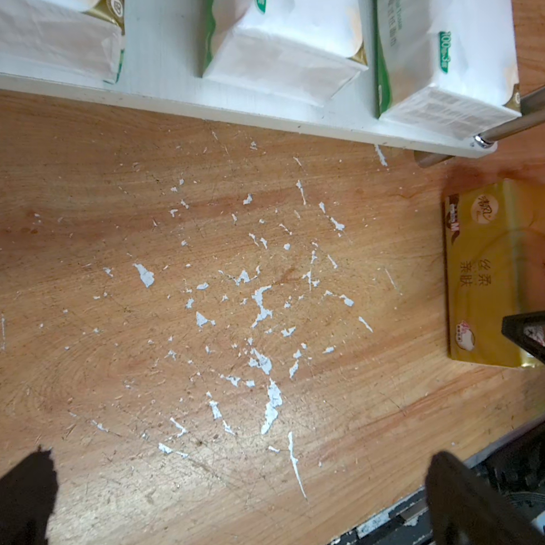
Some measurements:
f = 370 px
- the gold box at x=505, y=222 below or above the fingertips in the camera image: Above.
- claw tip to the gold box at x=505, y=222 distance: 0.347m.
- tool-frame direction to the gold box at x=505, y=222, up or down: Down.
